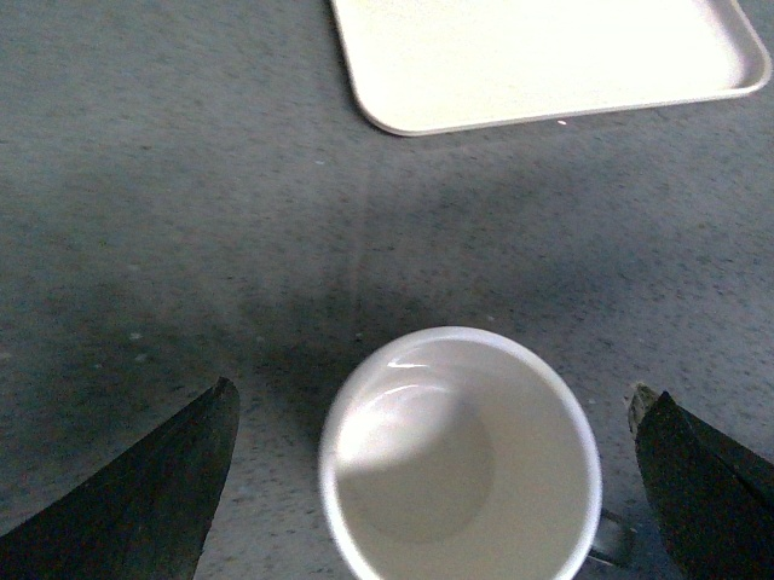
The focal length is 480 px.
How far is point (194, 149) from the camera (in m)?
0.280
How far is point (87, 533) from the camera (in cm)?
6.1
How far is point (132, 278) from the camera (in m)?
0.246
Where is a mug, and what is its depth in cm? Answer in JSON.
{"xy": [461, 474], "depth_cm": 22.5}
